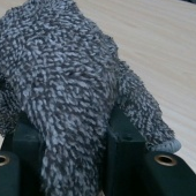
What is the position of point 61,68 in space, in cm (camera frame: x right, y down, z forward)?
(-1.2, -1.0, 8.2)

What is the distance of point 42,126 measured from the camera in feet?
0.246

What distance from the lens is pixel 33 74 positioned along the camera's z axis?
0.265ft

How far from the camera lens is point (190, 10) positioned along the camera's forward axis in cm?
46.8

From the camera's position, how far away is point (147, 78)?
357 mm

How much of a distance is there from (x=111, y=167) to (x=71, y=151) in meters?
0.013

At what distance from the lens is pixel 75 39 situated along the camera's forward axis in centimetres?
9.0

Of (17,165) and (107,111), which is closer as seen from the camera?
(17,165)

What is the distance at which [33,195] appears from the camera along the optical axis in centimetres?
7.5

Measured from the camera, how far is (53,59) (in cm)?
8.3

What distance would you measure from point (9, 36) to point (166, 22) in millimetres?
396

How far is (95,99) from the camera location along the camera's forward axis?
8.2 centimetres

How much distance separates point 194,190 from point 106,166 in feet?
0.085

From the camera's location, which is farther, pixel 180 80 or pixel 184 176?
pixel 180 80

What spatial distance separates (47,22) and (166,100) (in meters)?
0.261

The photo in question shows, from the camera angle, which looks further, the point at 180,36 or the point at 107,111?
the point at 180,36

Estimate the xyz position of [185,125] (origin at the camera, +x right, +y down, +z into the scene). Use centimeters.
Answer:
(9.5, 3.1, 30.7)
